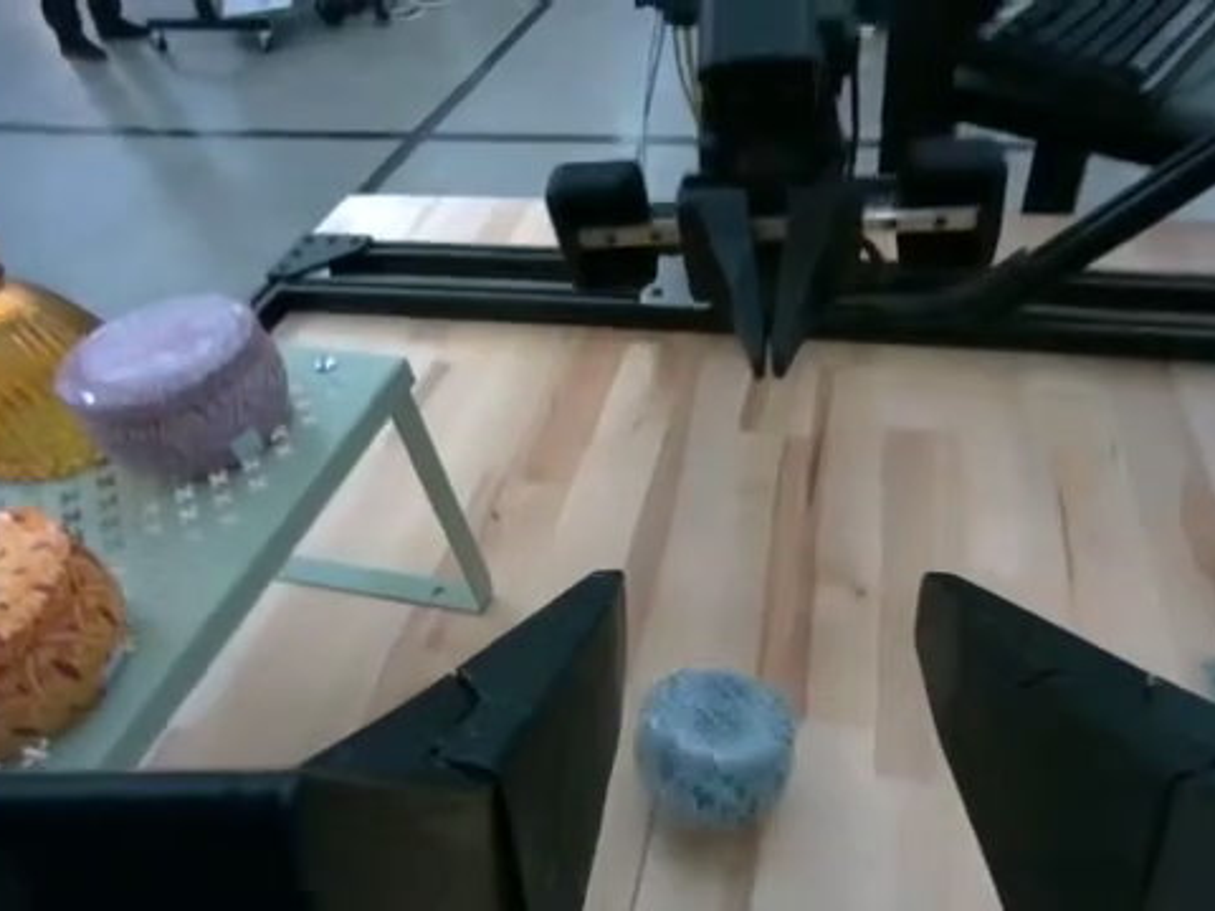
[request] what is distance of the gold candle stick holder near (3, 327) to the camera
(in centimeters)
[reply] 26.7 centimeters.
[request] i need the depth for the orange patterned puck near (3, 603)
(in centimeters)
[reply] 19.2 centimeters.
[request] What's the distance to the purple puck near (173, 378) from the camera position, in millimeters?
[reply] 249 millimeters.
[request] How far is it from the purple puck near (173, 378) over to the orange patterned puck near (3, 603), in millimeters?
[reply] 82 millimeters.
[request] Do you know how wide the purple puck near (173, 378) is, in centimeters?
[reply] 6.0 centimeters.
